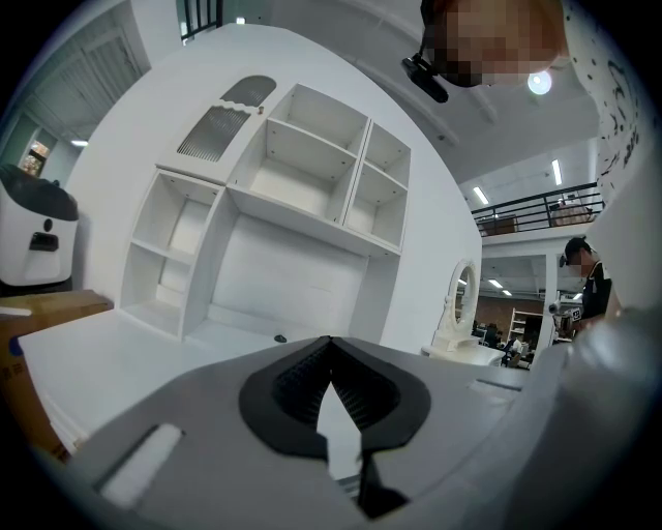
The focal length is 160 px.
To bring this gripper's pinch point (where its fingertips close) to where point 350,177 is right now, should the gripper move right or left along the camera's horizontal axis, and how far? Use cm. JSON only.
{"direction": "right", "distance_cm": 6.9}

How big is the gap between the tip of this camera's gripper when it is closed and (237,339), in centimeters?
57.2

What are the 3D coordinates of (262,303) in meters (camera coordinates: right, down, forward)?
(-0.307, 0.188, 0.654)

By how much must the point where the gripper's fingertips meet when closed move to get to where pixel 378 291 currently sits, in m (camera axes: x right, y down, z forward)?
(0.210, 0.082, 0.582)

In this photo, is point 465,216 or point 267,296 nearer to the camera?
point 267,296

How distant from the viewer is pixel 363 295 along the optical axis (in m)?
0.785

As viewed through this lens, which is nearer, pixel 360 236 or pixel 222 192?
pixel 222 192

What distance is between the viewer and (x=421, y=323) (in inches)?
40.19

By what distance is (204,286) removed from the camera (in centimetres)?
46.2

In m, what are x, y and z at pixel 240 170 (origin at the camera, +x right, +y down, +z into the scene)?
(-0.309, -0.315, 0.447)

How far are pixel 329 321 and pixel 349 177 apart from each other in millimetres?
674

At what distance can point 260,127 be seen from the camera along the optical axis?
1.387 ft

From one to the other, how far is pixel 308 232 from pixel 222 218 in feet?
1.137

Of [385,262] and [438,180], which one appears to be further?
[438,180]

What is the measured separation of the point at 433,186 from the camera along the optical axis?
3.730 ft

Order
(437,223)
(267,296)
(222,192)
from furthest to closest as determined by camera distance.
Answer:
(437,223) → (267,296) → (222,192)

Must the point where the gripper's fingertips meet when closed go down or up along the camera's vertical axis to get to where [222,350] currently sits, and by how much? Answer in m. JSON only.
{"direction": "down", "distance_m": 0.226}

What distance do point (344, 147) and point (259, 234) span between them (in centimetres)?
70.7

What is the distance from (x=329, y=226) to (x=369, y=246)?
0.206m

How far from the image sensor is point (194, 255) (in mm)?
365

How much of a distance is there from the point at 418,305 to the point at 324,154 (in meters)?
1.089

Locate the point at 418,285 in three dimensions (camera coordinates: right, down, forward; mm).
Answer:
(614, 162, 1001)

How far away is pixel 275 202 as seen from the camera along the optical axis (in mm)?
449

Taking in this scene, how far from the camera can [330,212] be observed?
678 millimetres

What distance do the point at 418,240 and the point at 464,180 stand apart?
15.003ft

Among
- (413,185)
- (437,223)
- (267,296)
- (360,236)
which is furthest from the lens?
(437,223)

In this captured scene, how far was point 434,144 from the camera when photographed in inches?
132.29
